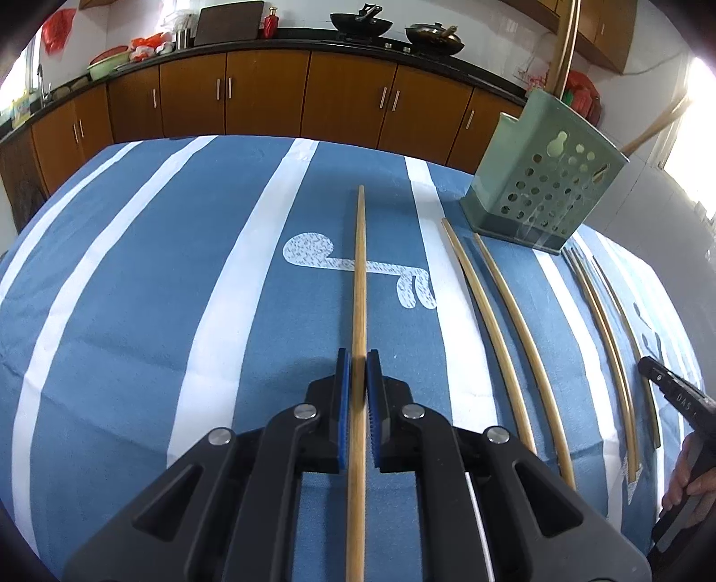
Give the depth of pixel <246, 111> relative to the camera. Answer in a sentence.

Seen from the camera, pixel <246, 111> lies at a depth of 40.2 inches.

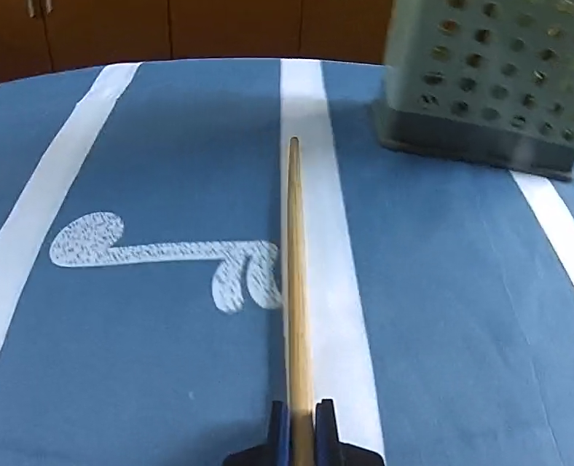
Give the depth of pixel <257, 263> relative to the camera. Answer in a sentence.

Seen from the camera, pixel <257, 263> lies at a depth of 6.9 inches.

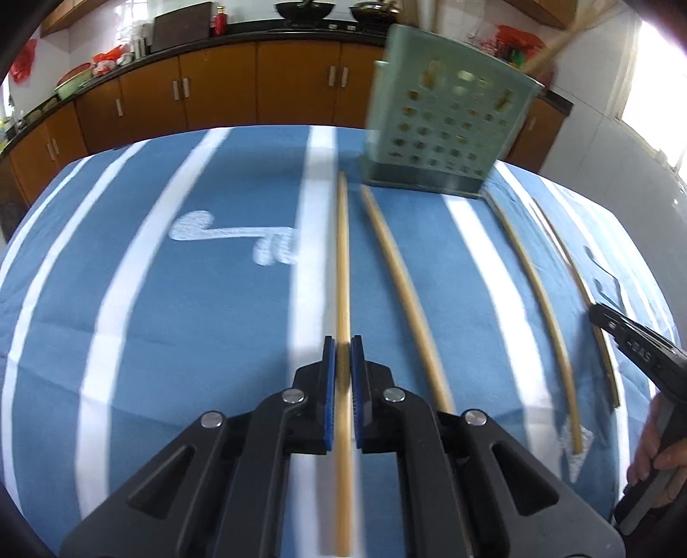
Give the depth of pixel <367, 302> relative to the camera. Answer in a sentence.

Seen from the camera, pixel <367, 302> lies at a depth of 6.1 inches.

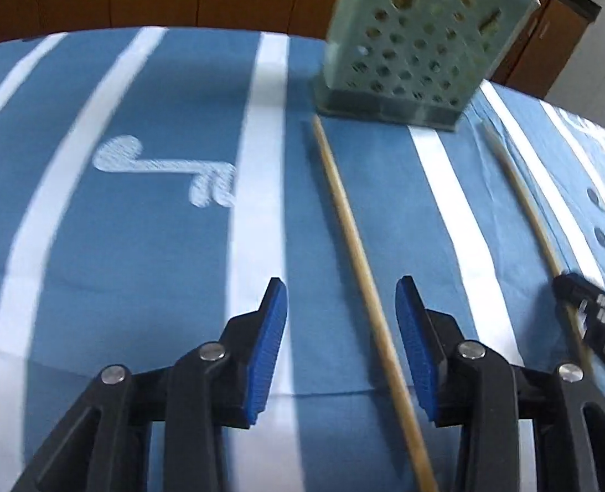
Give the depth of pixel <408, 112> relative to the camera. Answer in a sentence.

Seen from the camera, pixel <408, 112> lies at a depth of 10.0 inches.

